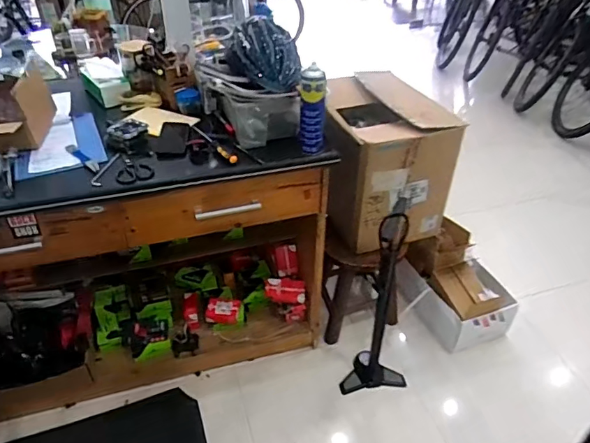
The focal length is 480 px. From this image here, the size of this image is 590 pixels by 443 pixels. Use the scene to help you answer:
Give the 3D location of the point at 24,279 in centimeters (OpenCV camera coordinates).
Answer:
(-88.5, 19.0, 154.2)

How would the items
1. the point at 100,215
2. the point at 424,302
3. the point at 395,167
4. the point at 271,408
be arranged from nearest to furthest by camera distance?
1. the point at 100,215
2. the point at 395,167
3. the point at 271,408
4. the point at 424,302

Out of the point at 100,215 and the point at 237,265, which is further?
the point at 237,265

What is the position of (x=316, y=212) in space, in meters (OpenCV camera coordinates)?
(0.065, -0.029, 1.443)

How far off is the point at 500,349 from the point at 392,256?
2.393 feet

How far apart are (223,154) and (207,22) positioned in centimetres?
65.0

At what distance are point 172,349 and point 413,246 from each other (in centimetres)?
99.6

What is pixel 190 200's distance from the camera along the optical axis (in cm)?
129.7

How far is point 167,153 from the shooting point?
4.291 feet

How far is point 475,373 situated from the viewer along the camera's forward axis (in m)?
1.783

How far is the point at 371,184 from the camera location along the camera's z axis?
1543 millimetres

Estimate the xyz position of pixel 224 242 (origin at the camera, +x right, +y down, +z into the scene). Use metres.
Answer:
(-0.267, 0.078, 1.797)

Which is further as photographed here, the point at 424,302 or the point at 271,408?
the point at 424,302

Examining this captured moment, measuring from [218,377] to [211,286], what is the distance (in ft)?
1.142

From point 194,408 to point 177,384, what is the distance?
12.5 cm

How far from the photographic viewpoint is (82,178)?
3.955 ft

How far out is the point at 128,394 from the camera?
5.504ft

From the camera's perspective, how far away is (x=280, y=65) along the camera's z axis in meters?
1.293

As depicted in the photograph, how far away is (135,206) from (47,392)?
2.680 feet

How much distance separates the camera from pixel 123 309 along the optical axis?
71.42 inches

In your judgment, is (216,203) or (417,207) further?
(417,207)

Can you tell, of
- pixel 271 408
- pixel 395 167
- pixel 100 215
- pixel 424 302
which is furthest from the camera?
pixel 424 302

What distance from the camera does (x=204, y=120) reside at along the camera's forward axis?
148.9cm
